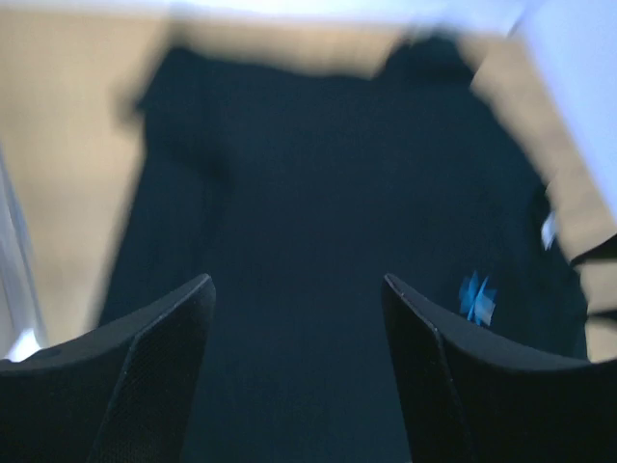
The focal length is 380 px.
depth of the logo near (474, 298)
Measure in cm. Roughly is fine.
48 centimetres
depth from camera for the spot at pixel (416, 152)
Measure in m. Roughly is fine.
0.52 metres
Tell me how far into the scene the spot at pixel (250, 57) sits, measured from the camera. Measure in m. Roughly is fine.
0.46 metres
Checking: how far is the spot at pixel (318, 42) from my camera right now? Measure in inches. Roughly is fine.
20 inches
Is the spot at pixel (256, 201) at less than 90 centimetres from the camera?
yes
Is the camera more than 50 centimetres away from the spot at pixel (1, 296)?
no
